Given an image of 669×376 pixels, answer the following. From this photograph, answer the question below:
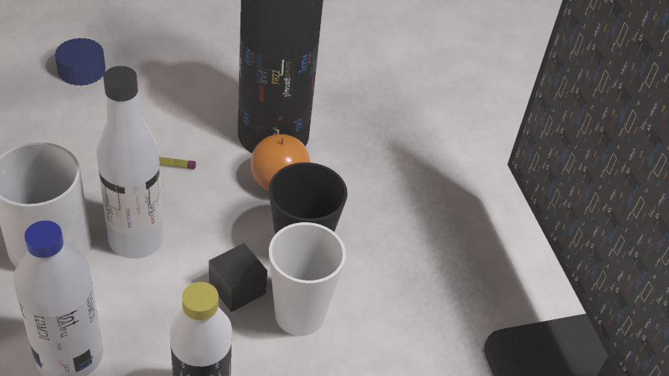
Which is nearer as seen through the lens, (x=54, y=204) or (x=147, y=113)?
(x=54, y=204)

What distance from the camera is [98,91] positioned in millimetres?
1160

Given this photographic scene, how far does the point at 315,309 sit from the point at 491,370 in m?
0.19

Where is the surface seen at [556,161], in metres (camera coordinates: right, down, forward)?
(0.220, -0.026, 0.913)

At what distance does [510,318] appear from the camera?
3.229 feet

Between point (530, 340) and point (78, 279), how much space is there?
1.507ft

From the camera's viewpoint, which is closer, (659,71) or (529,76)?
(659,71)

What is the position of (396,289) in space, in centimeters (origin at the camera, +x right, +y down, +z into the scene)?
(6.7, 11.0, 99.5)

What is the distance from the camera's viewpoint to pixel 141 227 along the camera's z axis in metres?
0.96

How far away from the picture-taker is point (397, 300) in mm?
986

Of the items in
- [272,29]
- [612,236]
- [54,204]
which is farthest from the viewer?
[272,29]

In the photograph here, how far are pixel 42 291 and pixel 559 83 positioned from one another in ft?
1.68

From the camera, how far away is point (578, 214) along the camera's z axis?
0.89 meters

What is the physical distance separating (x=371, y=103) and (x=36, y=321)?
542 millimetres

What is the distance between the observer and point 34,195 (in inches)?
38.89

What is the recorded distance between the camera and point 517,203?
3.603 ft

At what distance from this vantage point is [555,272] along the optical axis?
103.2 centimetres

